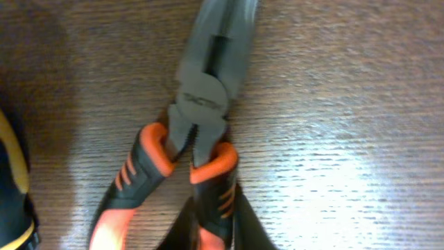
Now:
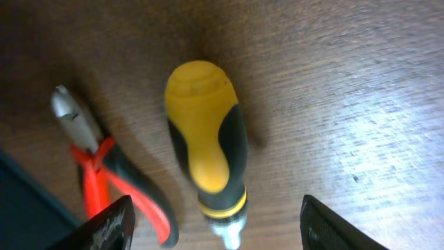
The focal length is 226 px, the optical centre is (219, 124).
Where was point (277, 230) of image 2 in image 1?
out of view
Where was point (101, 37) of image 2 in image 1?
out of view
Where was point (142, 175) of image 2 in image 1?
out of view
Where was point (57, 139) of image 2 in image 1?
out of view
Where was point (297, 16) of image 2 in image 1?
[87, 55]
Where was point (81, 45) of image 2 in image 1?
out of view
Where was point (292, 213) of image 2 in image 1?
out of view
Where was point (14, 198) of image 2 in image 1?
out of view
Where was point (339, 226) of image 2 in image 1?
on the gripper
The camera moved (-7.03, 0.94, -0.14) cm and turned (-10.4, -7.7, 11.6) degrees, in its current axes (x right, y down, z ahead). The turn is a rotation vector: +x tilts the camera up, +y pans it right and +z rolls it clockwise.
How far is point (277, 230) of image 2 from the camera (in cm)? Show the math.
Same point in image 1: out of view, so can't triangulate
Depth ≈ 14.2 cm
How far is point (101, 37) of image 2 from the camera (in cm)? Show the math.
Same point in image 1: out of view, so can't triangulate
Depth ≈ 9.1 cm
